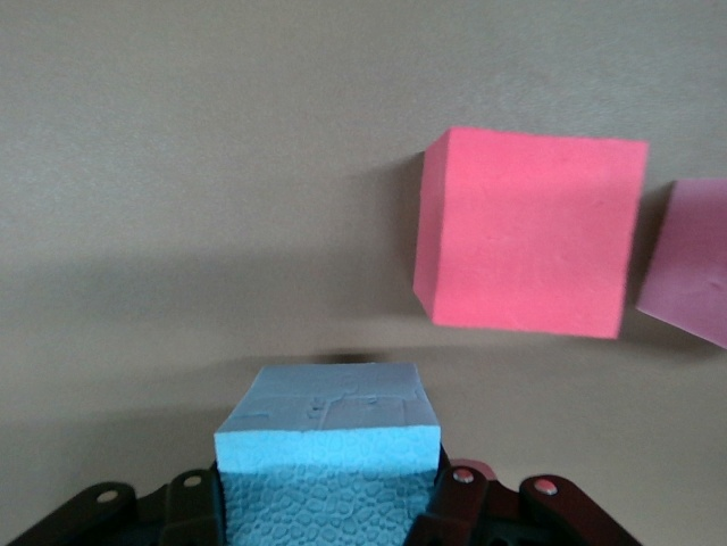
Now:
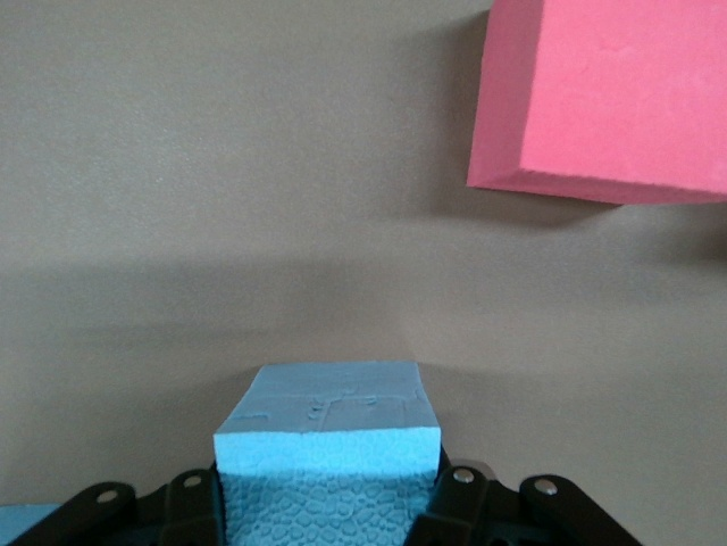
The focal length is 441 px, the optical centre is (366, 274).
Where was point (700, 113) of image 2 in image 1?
[561, 281]
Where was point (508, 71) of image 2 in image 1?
[430, 229]
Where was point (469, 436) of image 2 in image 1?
hidden
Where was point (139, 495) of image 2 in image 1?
on the gripper
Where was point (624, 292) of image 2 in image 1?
[548, 367]
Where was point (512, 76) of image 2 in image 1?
[432, 238]
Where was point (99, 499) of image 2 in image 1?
on the gripper
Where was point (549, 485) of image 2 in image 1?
on the gripper
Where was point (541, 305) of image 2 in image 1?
[480, 380]
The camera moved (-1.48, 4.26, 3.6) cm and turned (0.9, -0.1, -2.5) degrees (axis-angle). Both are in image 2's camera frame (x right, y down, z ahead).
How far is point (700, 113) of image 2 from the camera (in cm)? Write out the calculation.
Match in image 1: (561, 281)
Lens distortion: small
With the camera's turn undone = (561, 281) rotated by (-0.9, 0.1, 2.5) degrees = (561, 296)
Parallax in y = 296 - 113 = 183 px
Pixels from centre = 296 - 274 = 22 px
Depth = (focal length · move down - pixels from centre · move ahead) / parallax = (441 · 4.26 - 22 · 3.6) / 183 = (1878.66 - 79.2) / 183 = 1799.46 / 183 = 9.8 cm
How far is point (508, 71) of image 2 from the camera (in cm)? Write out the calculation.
Match in image 1: (430, 229)
Lens distortion: small
With the camera's turn undone = (430, 229) rotated by (-0.9, 0.1, 2.5) degrees = (432, 239)
Parallax in y = 239 - 71 = 168 px
Pixels from centre = 239 - 274 = -35 px
Depth = (focal length · move down - pixels from centre · move ahead) / parallax = (441 · 4.26 - (-35) · 3.6) / 168 = (1878.66 - (-126)) / 168 = 2004.66 / 168 = 11.9 cm
